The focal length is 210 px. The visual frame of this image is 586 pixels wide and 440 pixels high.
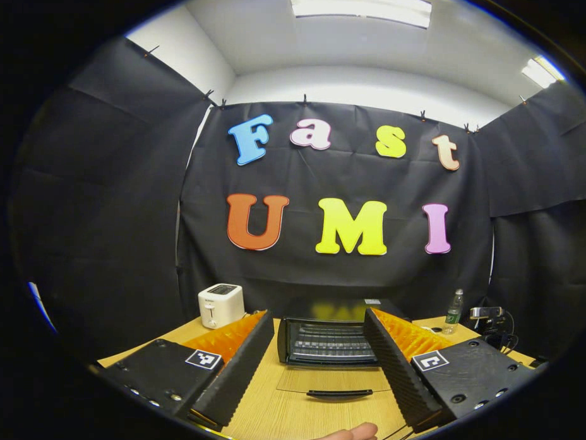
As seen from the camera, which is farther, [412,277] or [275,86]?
[275,86]

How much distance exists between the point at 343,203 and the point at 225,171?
67.8 cm

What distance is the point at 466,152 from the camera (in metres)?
0.83

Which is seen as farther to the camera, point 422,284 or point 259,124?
point 259,124

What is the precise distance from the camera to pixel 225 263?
948 millimetres

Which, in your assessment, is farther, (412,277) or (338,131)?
(338,131)

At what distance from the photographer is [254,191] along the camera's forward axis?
40.13 inches

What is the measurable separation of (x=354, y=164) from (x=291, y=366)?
102.5 cm

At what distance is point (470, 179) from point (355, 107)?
0.87 meters

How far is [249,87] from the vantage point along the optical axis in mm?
1250

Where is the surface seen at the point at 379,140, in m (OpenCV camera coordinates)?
(0.477, -0.523, 0.992)

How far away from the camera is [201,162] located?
1015 mm

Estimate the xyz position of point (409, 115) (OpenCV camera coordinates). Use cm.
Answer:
(72.2, -79.4, 98.6)

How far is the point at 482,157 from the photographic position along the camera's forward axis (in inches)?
30.05

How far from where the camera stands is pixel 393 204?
910mm

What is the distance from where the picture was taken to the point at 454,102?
96.2 centimetres

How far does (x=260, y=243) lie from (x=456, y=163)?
1.23 metres

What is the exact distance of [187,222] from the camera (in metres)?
0.96

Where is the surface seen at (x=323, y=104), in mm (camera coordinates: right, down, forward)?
(162, -833, 1077)

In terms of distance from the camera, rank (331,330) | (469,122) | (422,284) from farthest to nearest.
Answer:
(469,122) > (422,284) > (331,330)

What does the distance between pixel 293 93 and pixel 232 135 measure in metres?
0.55

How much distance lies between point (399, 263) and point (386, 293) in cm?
17.4

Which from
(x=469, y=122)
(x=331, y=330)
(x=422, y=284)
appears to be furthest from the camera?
(x=469, y=122)
